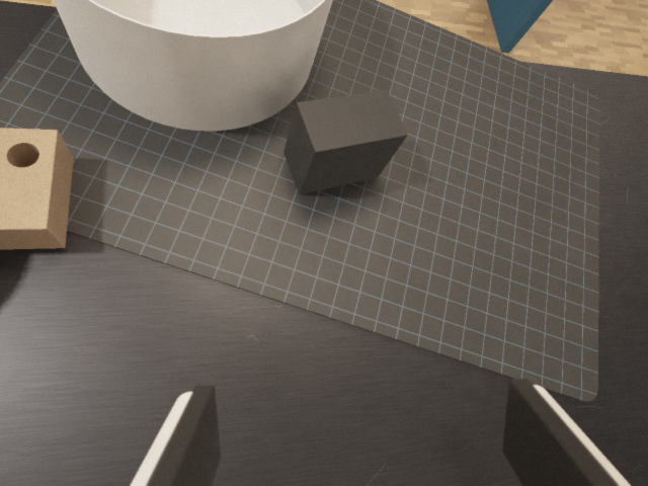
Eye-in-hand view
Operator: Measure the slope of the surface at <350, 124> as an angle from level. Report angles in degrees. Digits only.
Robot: 0
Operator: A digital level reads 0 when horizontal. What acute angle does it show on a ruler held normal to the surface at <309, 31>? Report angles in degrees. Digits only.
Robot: 2
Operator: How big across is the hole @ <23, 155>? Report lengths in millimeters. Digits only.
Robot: 22
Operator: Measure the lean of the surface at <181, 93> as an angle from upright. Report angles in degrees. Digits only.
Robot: 1
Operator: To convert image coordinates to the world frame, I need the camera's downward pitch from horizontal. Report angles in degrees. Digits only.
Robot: 66
